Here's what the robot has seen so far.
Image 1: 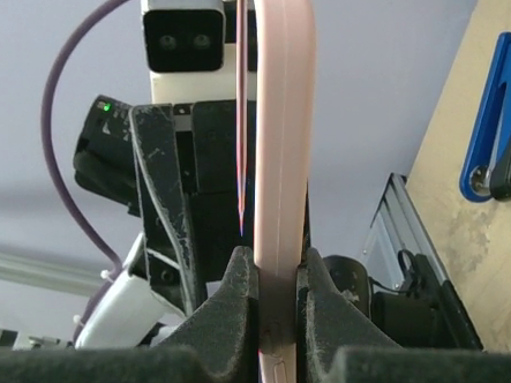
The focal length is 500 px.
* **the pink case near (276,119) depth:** 9.8 cm
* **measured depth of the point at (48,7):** 64.6 cm
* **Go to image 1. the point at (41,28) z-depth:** 65.9 cm
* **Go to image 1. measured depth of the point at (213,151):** 27.5 cm
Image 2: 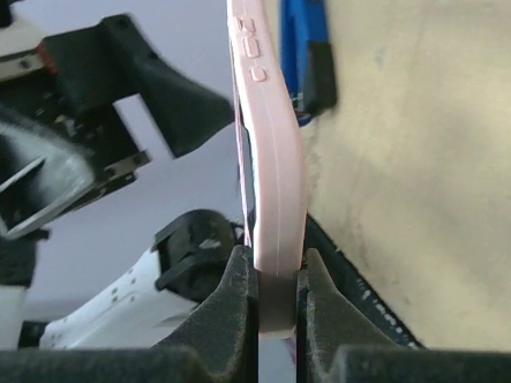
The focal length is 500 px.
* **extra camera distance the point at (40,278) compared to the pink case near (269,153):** 69.1 cm
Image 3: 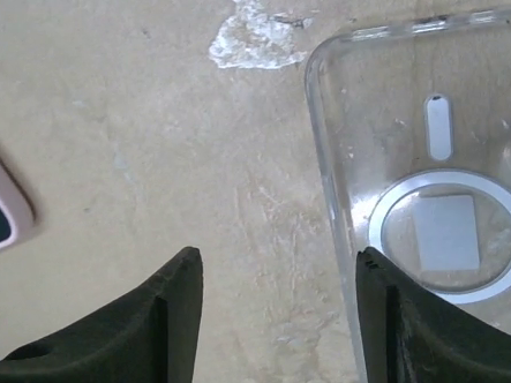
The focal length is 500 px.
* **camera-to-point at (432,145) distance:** 15.7 cm
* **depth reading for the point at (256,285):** 21.6 cm
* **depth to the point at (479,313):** 18.1 cm
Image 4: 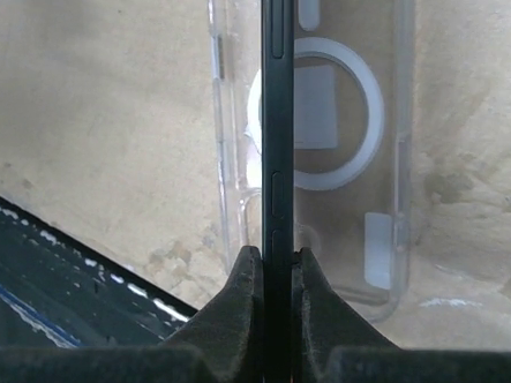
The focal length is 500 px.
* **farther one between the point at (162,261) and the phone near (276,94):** the point at (162,261)
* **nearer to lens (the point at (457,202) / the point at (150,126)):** the point at (457,202)
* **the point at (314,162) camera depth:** 19.2 cm
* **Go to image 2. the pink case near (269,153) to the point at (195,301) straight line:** 40.8 cm
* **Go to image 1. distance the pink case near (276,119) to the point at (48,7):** 64.5 cm
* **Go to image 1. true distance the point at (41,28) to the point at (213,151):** 49.4 cm
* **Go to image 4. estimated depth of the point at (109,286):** 27.7 cm
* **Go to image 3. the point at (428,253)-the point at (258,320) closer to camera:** the point at (428,253)
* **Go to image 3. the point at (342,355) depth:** 21.8 cm
